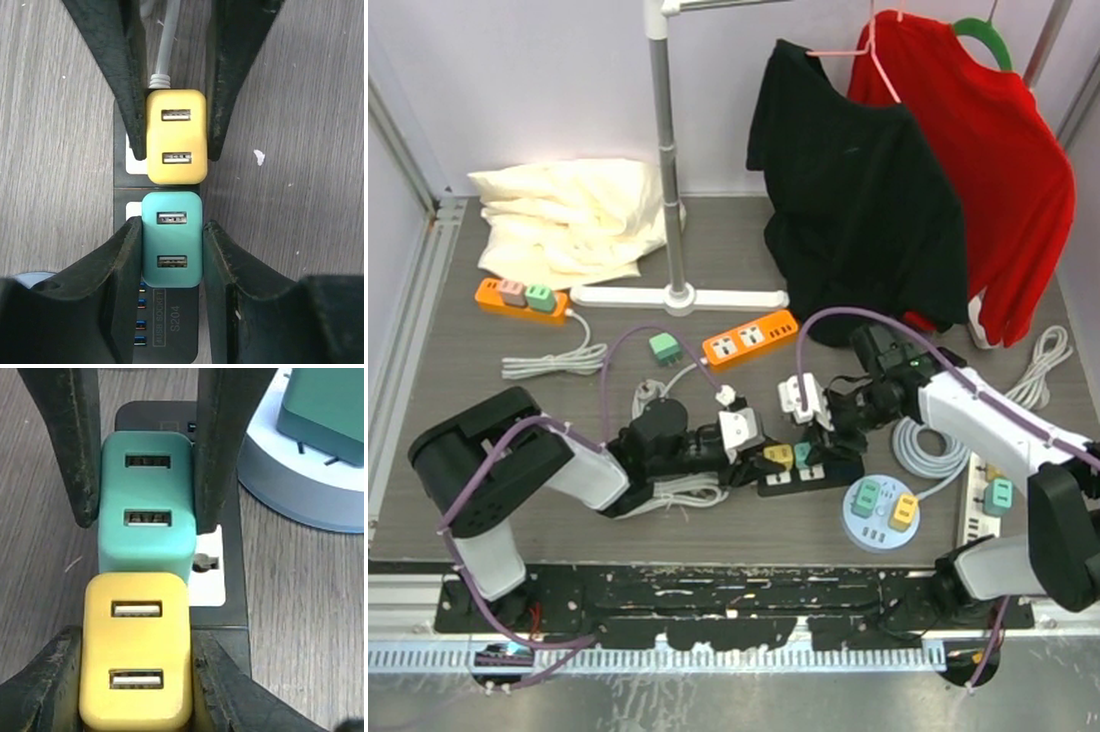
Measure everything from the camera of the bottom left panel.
dist the teal USB charger plug @ (149, 516) to the yellow USB charger plug @ (135, 686)?
Answer: 0.045 m
Is the teal USB charger plug @ (149, 516) small enough across to fit a 0.014 m opening?
Answer: no
What depth would a depth sensor at the camera report for the teal USB charger plug @ (149, 516)?
Answer: 0.143 m
What depth does the camera see the yellow USB charger plug @ (135, 686) at?
Answer: 0.122 m
